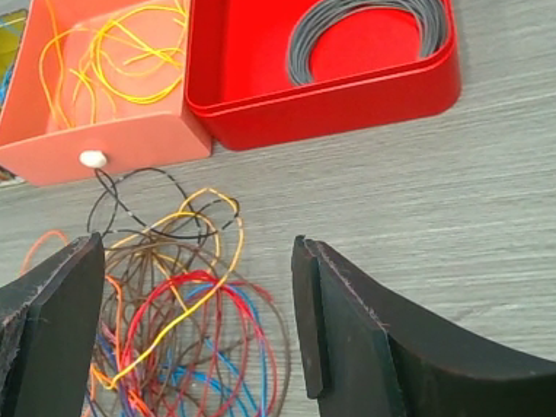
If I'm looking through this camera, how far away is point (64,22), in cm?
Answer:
56.4 centimeters.
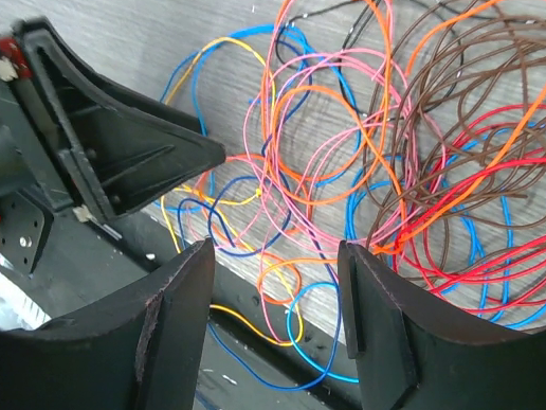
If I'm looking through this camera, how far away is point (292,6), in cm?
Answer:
27.2 centimeters.
